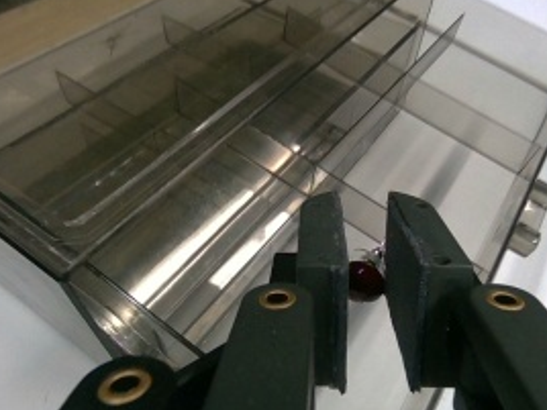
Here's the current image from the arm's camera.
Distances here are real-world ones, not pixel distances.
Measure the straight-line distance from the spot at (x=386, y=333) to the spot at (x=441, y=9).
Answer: 7.0in.
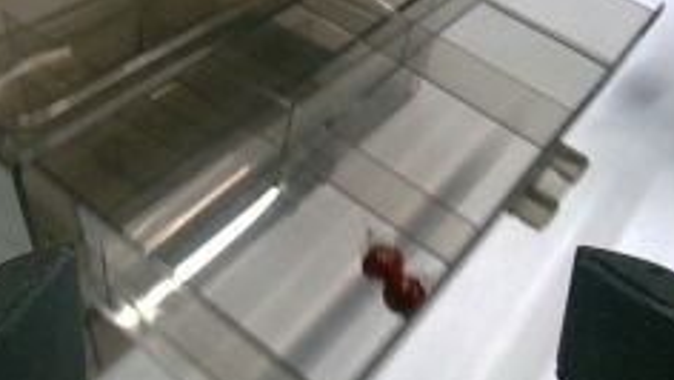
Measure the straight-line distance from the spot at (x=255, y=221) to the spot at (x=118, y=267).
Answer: 5.3in.
